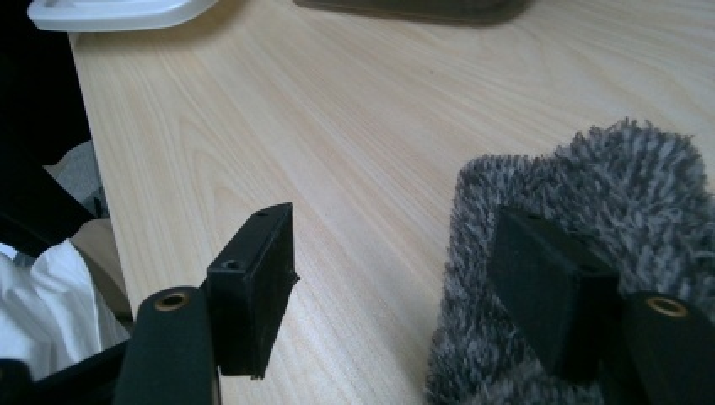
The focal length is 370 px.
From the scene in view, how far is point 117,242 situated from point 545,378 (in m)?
0.23

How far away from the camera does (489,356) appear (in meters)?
0.10

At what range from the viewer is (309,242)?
17.4 cm

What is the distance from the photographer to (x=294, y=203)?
0.19m

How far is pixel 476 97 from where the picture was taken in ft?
0.62

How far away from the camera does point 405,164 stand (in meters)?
0.18

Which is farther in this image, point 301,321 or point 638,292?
point 301,321

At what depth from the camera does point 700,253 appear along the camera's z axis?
0.07 meters

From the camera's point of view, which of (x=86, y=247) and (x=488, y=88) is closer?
(x=488, y=88)

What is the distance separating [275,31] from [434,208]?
0.21 metres

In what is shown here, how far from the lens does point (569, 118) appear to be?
164 mm

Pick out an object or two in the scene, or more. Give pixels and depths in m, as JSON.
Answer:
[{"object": "grey fluffy cloth", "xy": [582, 203], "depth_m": 0.093}]

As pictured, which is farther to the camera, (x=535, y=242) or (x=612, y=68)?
(x=612, y=68)

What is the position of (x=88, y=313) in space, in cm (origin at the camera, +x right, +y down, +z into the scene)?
(-21.6, 8.9, 29.3)

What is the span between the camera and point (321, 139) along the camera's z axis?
0.681ft

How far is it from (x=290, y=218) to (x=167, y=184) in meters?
0.17

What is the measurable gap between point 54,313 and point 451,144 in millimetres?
324

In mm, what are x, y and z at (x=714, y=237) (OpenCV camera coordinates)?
(78, 8, 80)
